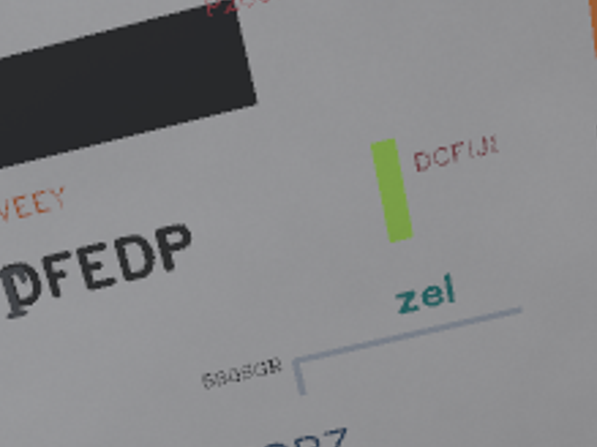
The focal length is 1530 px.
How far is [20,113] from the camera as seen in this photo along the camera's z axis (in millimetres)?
250

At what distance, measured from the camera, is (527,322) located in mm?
278

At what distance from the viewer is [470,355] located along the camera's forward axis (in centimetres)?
28.0

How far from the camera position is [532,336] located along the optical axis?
279mm

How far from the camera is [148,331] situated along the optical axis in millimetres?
270
